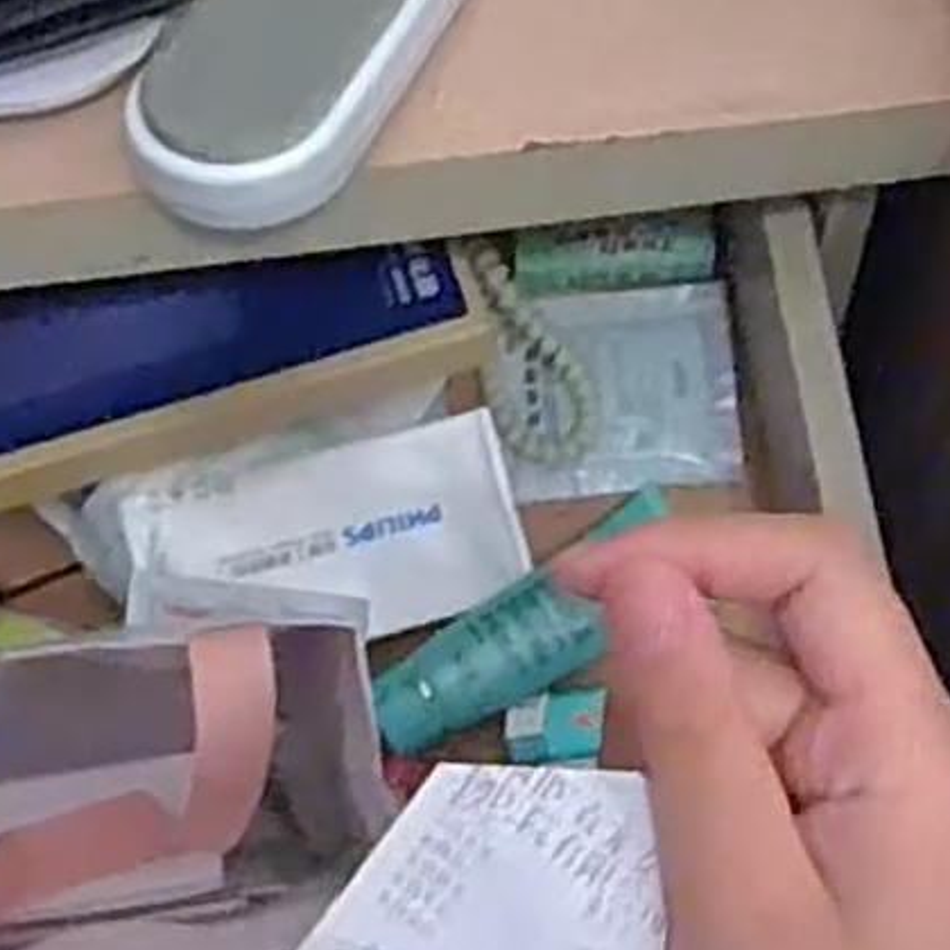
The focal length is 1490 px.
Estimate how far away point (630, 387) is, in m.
0.510
